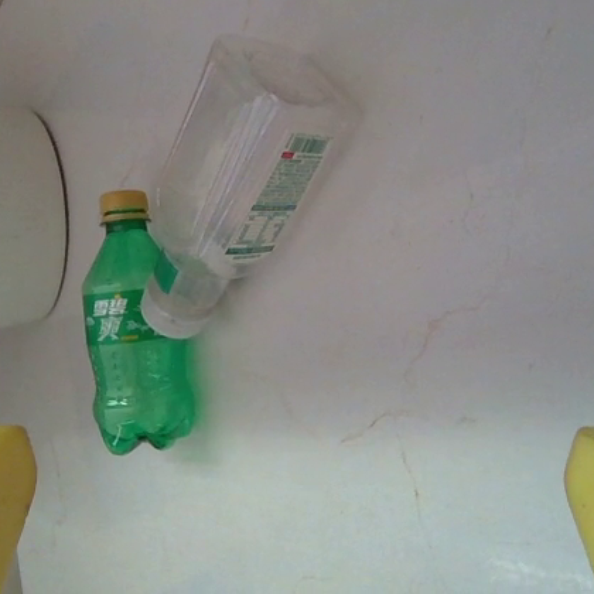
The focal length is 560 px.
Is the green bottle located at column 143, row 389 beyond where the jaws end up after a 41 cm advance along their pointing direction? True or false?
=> False
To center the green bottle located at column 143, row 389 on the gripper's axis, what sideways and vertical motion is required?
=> Left: 9.4 cm, then down: 15.1 cm
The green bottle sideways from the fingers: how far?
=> Left: 9.4 cm
